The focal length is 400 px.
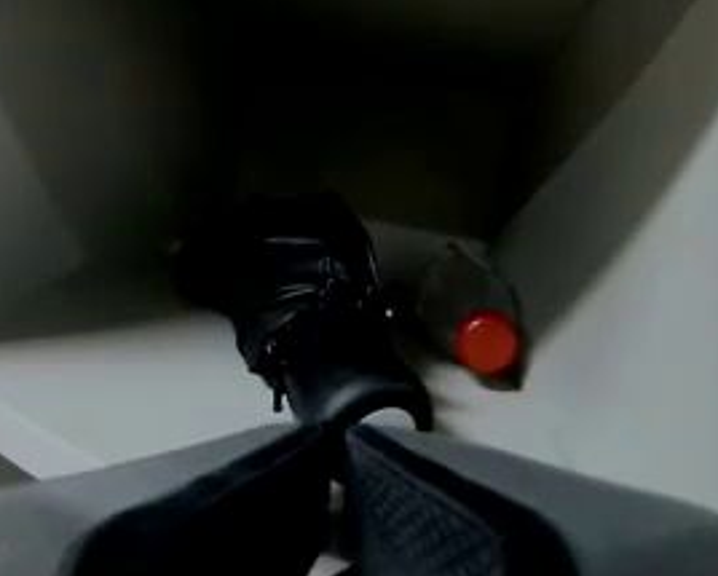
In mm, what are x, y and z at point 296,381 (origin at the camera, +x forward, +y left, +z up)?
(142, 22, -33)

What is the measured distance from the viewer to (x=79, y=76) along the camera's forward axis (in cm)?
18.3

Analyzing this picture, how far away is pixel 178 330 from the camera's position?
0.692 ft

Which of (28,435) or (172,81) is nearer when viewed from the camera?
(28,435)

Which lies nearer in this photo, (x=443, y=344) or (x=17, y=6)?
(x=17, y=6)

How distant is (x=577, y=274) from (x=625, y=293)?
49mm

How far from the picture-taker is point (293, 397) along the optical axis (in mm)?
142

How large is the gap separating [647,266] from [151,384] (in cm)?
19.1

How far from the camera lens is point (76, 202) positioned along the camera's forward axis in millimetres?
215

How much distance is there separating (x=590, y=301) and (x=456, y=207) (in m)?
0.24

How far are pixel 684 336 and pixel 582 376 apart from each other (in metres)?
0.06

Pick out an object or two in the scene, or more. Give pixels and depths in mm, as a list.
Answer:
- open grey locker (679, 221): 112 mm
- red cap (480, 344): 206 mm
- black folded umbrella (301, 301): 154 mm

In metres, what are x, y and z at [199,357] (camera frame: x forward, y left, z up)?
(0.186, 0.076, -0.035)

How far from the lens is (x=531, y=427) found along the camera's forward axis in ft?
0.61

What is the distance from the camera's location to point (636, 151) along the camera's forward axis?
0.470 ft

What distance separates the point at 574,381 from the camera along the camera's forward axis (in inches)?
6.67

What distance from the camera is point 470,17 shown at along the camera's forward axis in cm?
23.1

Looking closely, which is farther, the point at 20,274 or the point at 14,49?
the point at 20,274
